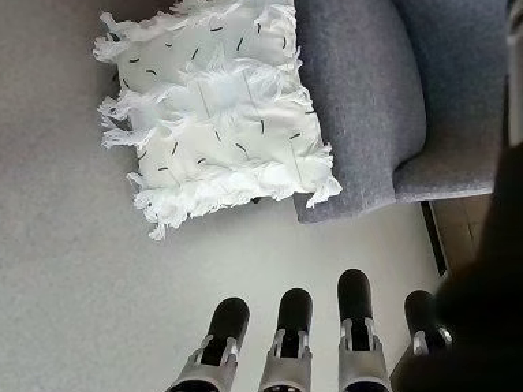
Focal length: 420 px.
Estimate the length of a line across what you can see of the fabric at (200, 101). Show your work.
Real span ~ 38.0 cm
Endpoints: (104, 124), (298, 78)
Apparent span = sqrt((298 - 104)**2 + (124 - 78)**2) = 199 px
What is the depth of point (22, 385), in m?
0.62
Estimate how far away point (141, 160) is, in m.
0.80
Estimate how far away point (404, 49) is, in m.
1.17
